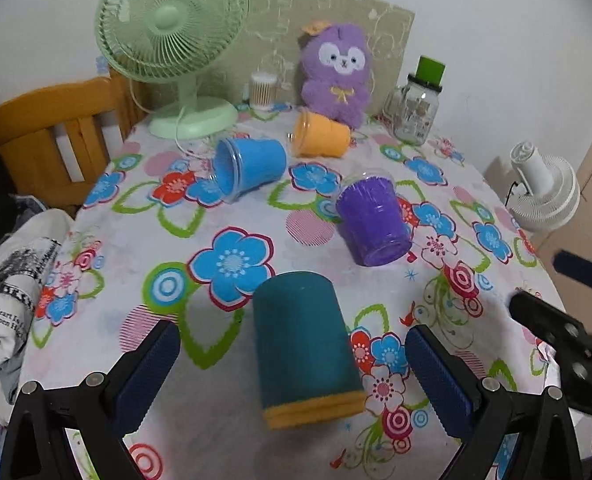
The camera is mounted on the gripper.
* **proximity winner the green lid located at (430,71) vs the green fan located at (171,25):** green fan
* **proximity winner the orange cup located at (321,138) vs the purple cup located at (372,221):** purple cup
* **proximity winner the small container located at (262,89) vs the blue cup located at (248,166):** blue cup
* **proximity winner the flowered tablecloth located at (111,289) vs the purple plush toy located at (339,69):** flowered tablecloth
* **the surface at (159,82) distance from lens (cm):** 31.7
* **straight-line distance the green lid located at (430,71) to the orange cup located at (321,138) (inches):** 10.8
